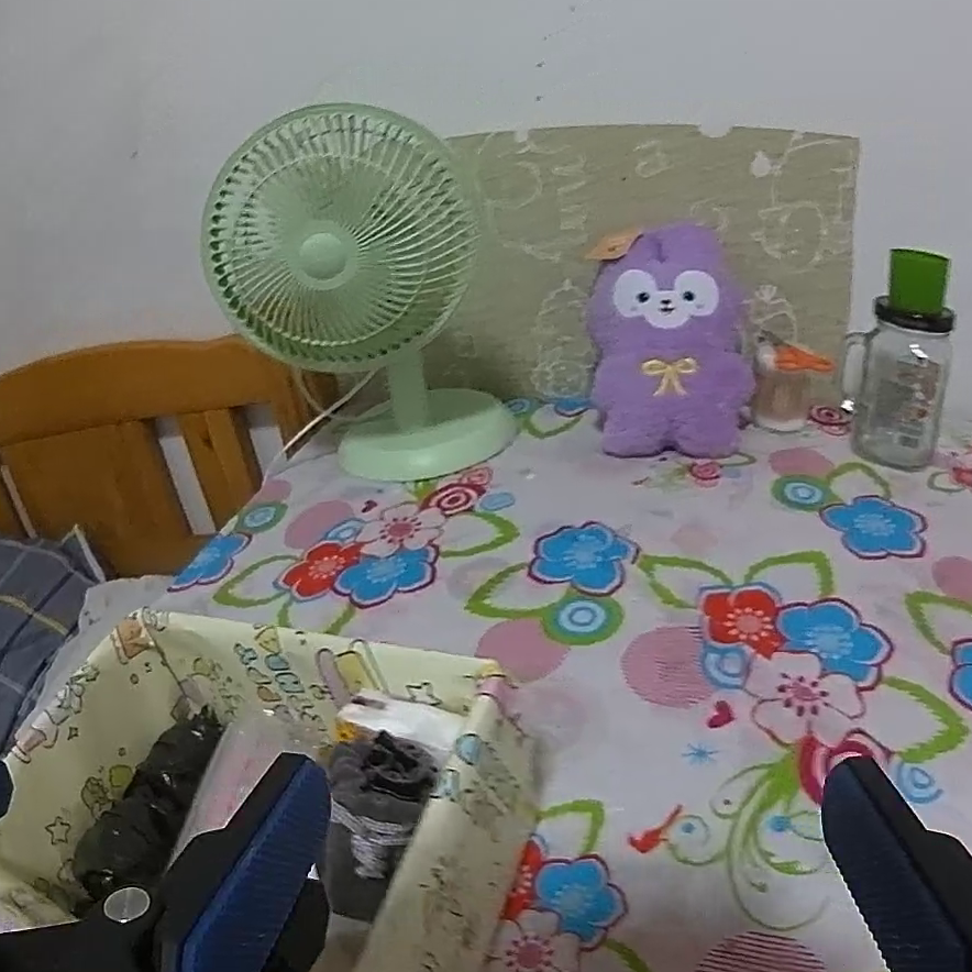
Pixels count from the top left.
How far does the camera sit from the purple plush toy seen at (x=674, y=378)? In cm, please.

53.8 cm.

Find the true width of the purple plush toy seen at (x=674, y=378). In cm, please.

12.3 cm.

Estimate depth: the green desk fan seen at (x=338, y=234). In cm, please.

40.6 cm.

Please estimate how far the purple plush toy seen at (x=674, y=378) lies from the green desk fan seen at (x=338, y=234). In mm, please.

289 mm.

